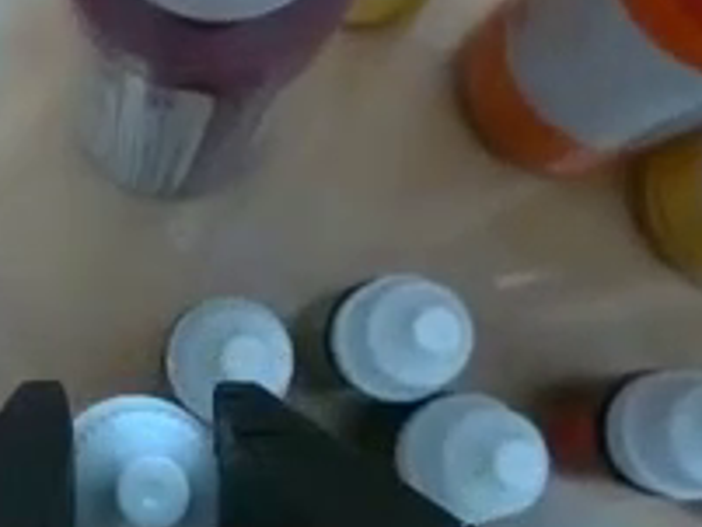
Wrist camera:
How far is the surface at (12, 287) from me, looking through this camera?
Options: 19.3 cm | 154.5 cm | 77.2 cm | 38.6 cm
19.3 cm
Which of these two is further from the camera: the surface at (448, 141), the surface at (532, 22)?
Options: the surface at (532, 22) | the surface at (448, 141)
the surface at (448, 141)
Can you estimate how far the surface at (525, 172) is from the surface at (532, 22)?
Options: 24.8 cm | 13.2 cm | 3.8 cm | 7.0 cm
3.8 cm
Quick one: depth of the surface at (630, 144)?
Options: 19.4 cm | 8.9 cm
19.4 cm
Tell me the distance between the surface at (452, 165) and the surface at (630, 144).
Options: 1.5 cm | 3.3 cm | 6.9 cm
3.3 cm
